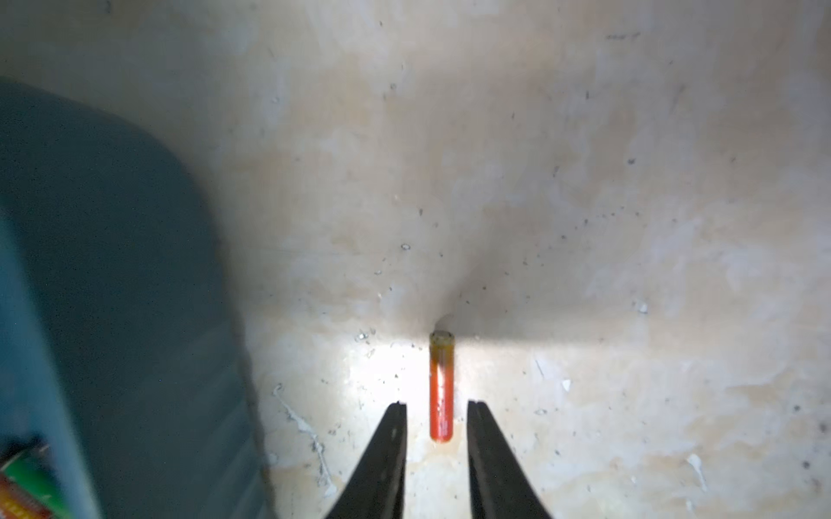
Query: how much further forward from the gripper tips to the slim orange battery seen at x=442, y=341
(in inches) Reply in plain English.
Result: Along the tool axis, the slim orange battery seen at x=442, y=341 sits beyond the tool tip by 1.0 inches.
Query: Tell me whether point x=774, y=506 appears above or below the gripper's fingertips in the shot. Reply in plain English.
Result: Point x=774, y=506 appears below the gripper's fingertips in the shot.
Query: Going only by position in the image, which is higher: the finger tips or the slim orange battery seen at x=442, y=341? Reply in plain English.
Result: In the image, the slim orange battery seen at x=442, y=341 appears higher than the finger tips.
